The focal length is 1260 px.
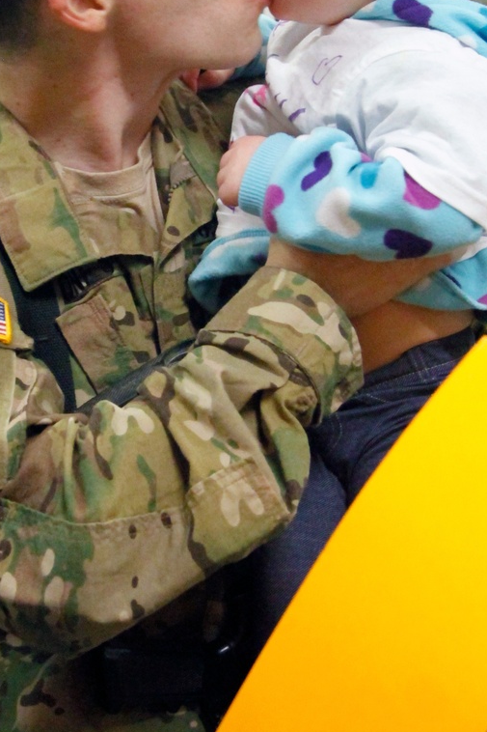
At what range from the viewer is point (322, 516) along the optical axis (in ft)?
4.35

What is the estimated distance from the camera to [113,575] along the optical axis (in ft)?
3.63

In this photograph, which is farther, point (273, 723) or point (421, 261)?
point (421, 261)

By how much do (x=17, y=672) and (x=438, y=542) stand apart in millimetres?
478

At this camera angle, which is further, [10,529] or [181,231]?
[181,231]

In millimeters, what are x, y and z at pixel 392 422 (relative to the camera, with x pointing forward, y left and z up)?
(1391, -161, -60)

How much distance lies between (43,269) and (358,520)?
44 cm

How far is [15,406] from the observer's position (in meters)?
1.14

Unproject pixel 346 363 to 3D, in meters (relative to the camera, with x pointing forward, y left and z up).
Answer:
(1.21, -0.10, 0.00)

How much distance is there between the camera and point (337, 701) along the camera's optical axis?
107 cm

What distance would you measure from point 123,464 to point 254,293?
0.71 ft

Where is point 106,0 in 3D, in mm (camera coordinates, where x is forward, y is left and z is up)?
(1296, 144, 384)

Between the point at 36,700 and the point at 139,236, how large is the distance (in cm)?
49

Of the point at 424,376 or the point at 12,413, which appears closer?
the point at 12,413

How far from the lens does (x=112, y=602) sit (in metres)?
1.11

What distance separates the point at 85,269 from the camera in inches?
52.4

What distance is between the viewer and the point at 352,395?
4.26ft

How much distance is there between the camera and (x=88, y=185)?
1379 millimetres

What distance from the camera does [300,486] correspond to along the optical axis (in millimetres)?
1176

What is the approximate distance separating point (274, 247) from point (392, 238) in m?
0.13

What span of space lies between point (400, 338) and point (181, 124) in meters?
0.38
